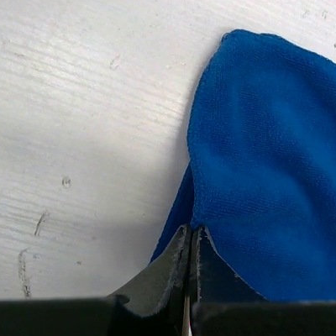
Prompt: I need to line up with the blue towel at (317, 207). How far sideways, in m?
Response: right by 0.067

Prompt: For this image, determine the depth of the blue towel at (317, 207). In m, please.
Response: 0.185

